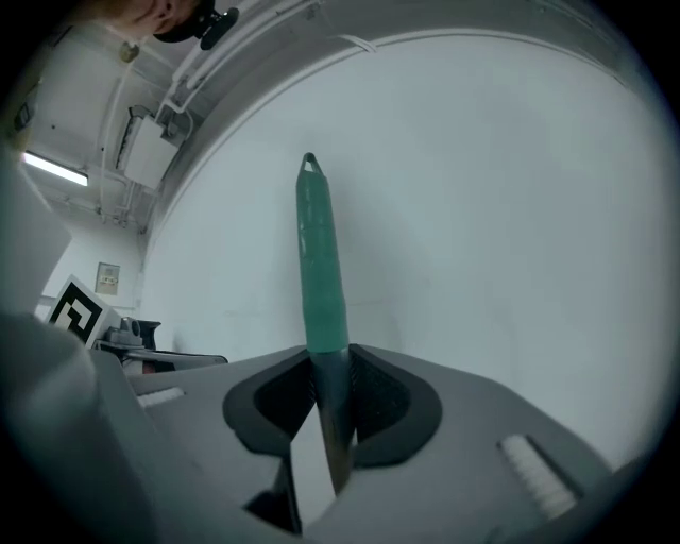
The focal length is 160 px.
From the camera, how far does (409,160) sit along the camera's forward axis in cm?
23.3

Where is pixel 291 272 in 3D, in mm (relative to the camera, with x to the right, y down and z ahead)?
(-87, 11, 292)

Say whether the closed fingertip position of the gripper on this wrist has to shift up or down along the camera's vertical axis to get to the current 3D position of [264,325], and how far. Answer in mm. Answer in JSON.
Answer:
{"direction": "down", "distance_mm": 68}

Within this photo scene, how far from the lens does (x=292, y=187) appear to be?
0.33 meters

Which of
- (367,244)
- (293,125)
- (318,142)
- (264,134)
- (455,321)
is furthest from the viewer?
(264,134)

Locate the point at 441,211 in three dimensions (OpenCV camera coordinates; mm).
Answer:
(149, -79, 203)

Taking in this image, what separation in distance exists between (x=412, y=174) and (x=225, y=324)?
1.751 ft

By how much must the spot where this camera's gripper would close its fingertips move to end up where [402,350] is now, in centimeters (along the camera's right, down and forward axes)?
(9.4, 6.2, 9.2)

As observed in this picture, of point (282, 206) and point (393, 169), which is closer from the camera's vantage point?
point (393, 169)

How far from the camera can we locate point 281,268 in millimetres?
305

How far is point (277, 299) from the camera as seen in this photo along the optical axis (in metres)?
0.30

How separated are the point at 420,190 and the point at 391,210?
0.06 metres

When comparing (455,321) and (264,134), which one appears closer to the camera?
(455,321)

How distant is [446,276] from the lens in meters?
0.19

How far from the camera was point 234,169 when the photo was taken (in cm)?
49.9

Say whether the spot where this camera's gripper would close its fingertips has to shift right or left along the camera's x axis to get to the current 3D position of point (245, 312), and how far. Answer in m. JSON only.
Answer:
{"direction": "left", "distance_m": 0.204}

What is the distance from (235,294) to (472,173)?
1.775 feet

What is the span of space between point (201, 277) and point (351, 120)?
0.66 metres

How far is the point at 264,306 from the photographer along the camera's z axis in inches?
12.19

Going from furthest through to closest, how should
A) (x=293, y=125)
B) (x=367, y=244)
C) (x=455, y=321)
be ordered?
(x=293, y=125), (x=367, y=244), (x=455, y=321)

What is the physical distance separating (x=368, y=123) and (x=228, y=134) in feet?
3.08

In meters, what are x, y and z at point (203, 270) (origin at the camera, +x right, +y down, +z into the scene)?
(-0.467, 0.013, 0.462)

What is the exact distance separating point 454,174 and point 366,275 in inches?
8.44

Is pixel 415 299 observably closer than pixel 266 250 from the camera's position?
Yes

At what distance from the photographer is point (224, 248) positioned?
16.30 inches

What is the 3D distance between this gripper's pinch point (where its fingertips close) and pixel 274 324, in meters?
0.23

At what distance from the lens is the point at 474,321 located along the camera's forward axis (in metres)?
0.17
